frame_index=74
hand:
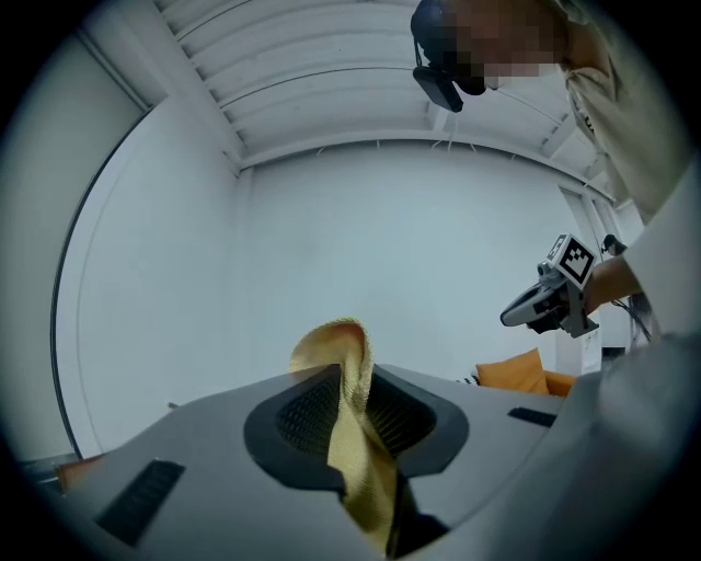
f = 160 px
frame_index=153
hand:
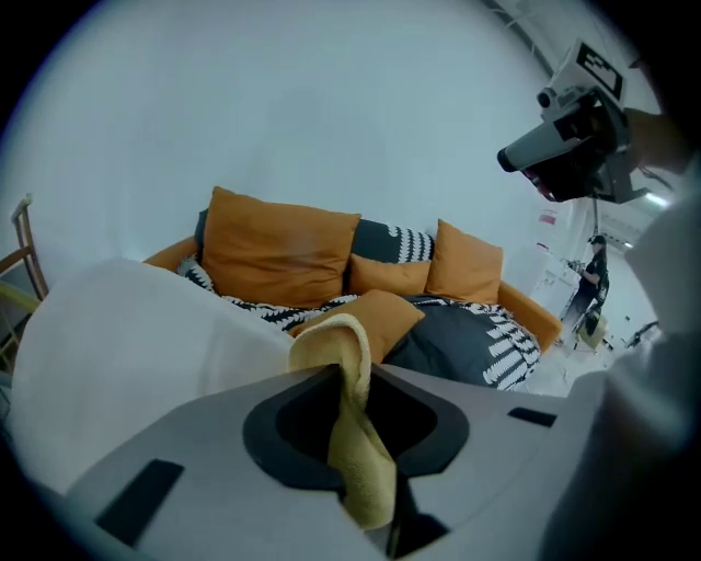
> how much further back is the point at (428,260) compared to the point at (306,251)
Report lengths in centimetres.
~28.6cm
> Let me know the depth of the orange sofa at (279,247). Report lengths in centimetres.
~48.2cm
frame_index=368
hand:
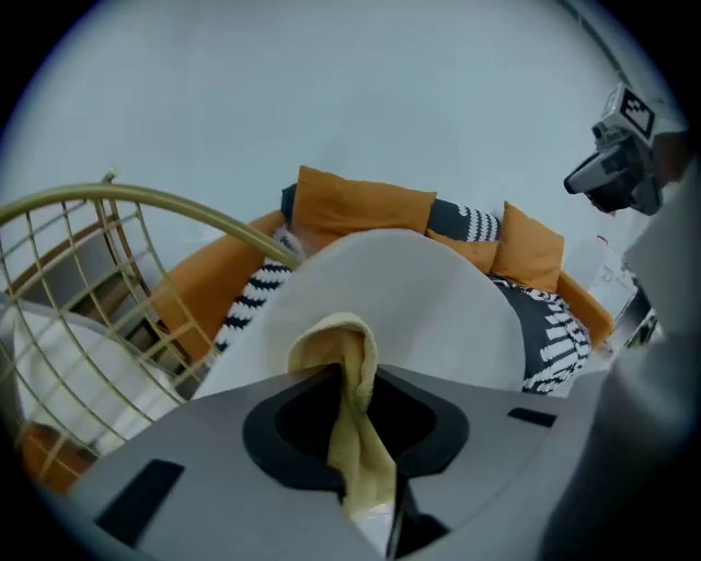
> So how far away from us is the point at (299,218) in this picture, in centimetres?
~58.4cm
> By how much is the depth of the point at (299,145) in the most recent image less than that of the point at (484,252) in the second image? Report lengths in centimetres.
17.8cm
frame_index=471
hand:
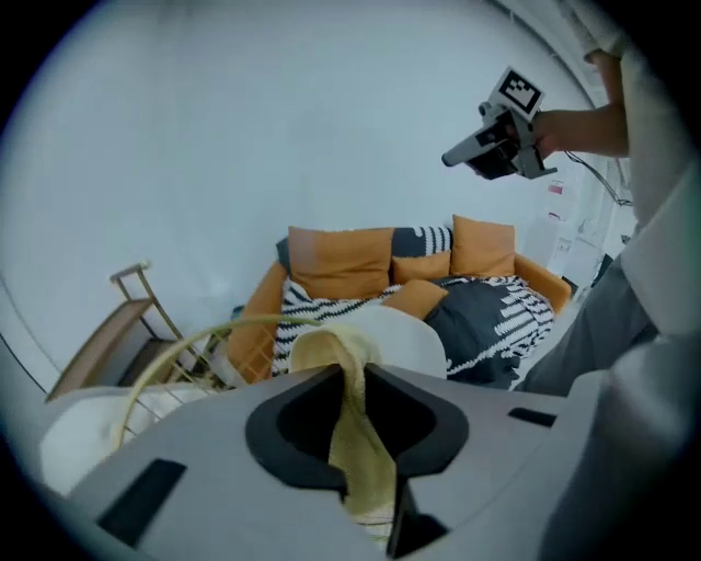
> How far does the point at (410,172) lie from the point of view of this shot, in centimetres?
~81.2cm
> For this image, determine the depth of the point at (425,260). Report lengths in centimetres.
~89.0cm
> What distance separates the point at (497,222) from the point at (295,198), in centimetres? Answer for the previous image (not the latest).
~99.6cm
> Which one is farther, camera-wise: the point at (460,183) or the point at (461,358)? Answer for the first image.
the point at (460,183)
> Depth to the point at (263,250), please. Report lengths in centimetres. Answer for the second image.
~46.9cm
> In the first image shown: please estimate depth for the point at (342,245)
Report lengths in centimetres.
~116.1cm
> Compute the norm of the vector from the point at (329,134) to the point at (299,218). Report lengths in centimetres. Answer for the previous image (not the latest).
~40.3cm
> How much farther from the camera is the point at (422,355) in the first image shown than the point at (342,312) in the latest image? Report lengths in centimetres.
23.7cm
